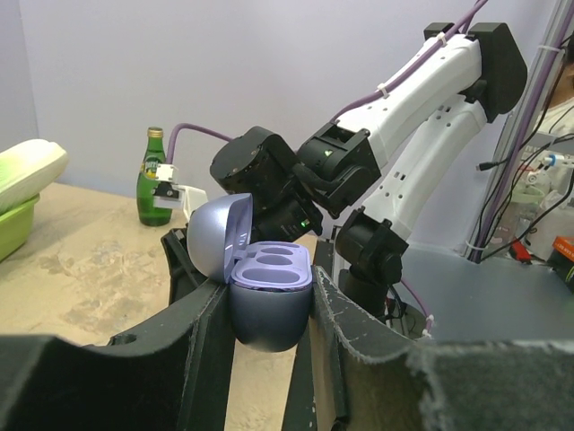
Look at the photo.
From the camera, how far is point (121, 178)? I'd say 83.4 centimetres.
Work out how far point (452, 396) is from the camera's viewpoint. Roughly 3.2 centimetres.
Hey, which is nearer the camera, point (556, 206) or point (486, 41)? Point (486, 41), it seems.
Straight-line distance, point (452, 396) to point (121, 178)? Around 91.4 centimetres, point to point.
